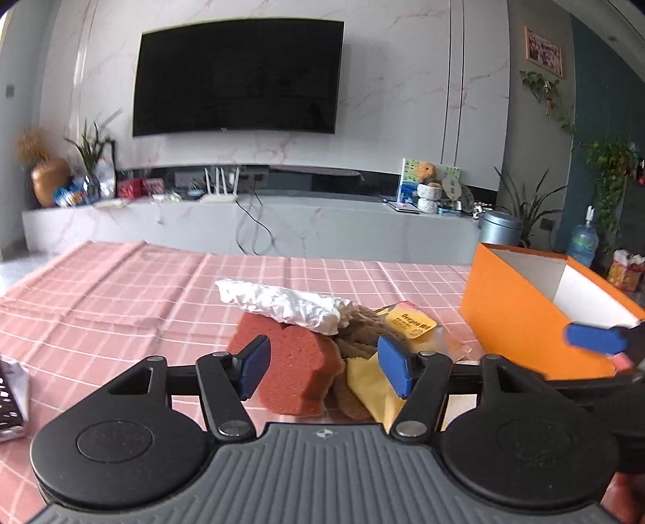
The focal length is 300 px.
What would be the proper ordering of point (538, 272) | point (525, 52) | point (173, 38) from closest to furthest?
1. point (538, 272)
2. point (173, 38)
3. point (525, 52)

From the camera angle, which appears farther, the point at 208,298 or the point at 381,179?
the point at 381,179

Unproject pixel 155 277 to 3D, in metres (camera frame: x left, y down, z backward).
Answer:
(0.287, 0.016, -0.456)

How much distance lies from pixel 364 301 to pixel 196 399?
28.0cm

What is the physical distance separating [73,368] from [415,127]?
182.3 cm

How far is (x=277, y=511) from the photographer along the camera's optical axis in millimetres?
39

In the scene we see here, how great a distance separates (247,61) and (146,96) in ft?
2.03

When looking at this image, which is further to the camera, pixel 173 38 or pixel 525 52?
pixel 525 52

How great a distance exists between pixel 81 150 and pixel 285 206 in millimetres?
1363

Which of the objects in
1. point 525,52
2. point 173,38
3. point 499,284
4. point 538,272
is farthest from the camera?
point 525,52

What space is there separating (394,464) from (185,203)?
1.59 meters

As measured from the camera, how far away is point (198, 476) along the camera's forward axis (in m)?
0.04

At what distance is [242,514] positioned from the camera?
37mm

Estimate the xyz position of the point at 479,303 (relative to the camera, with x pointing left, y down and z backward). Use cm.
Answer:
(-21.2, 4.9, -37.0)

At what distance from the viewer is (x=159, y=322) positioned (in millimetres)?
344

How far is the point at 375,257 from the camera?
1.61 metres

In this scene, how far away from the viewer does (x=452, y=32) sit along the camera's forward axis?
1.30 metres

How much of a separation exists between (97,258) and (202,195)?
1.13m

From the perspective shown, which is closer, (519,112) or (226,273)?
(226,273)

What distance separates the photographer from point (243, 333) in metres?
0.28

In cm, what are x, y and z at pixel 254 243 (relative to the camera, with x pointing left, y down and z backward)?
(35.6, -12.4, -152.8)

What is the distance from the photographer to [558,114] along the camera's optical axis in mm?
1503

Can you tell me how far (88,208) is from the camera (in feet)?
4.43
